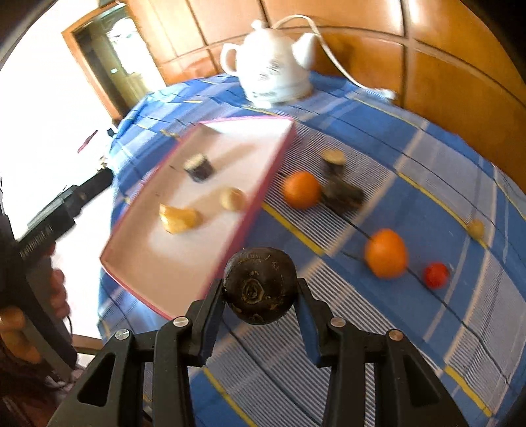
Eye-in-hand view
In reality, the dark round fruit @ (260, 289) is 40 mm wide.
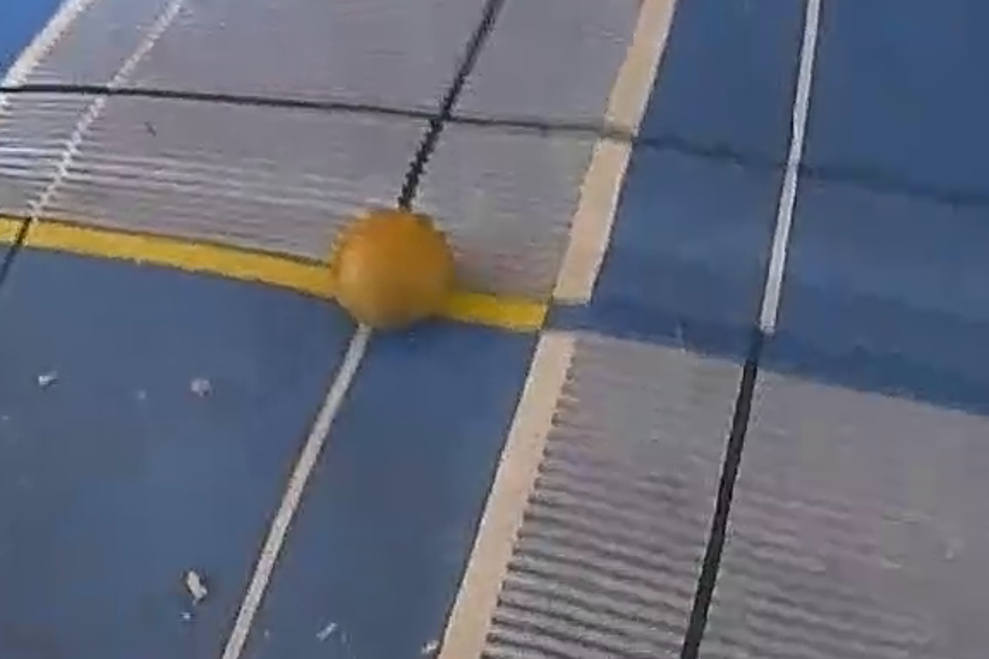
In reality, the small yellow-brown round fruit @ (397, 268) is 23 mm wide.
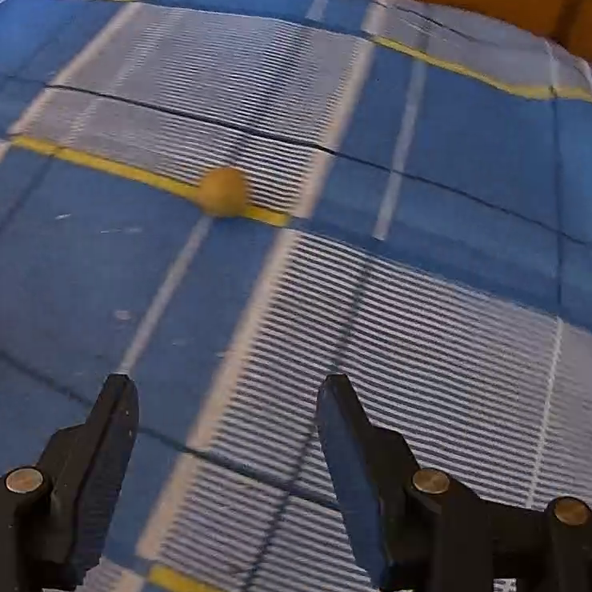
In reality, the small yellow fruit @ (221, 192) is 23 mm wide.
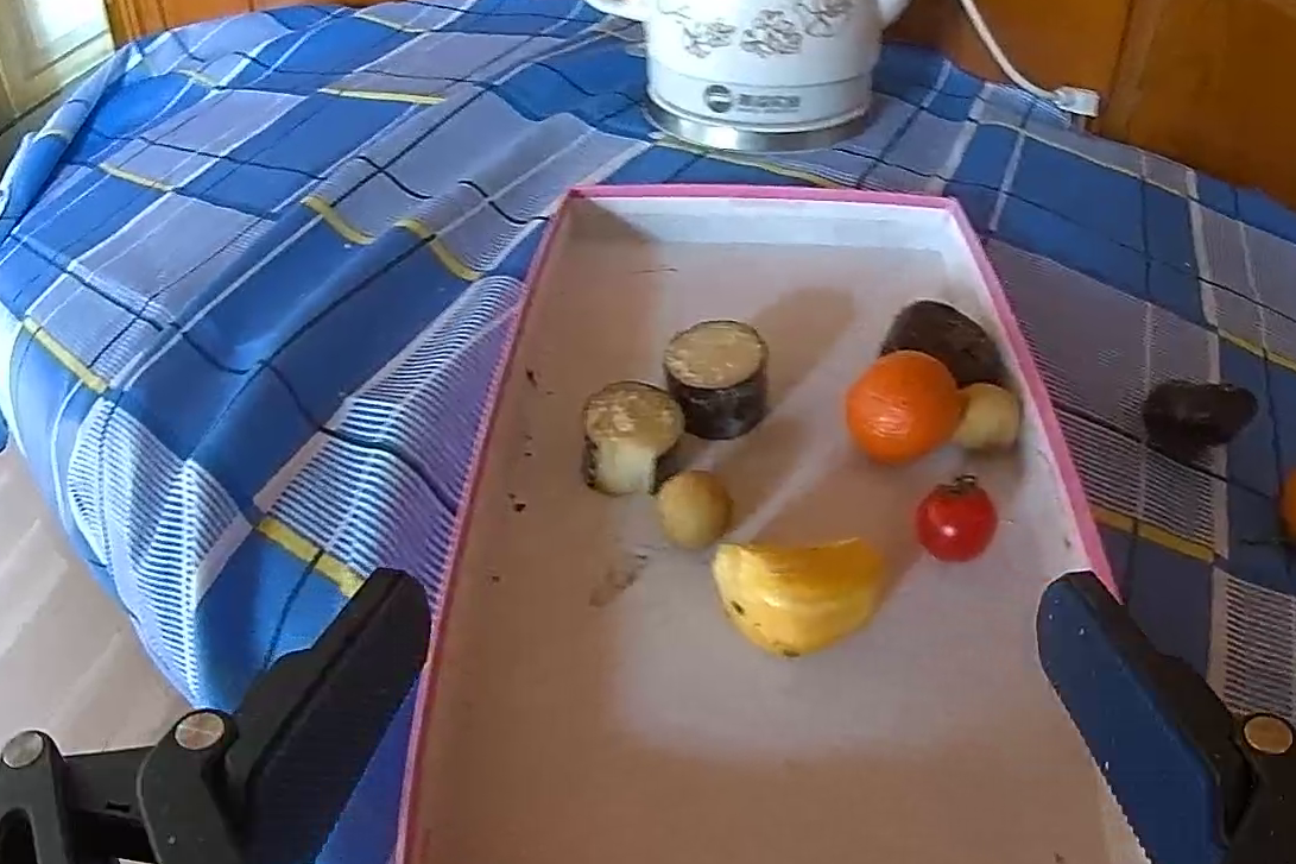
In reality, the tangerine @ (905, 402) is 40 mm wide.
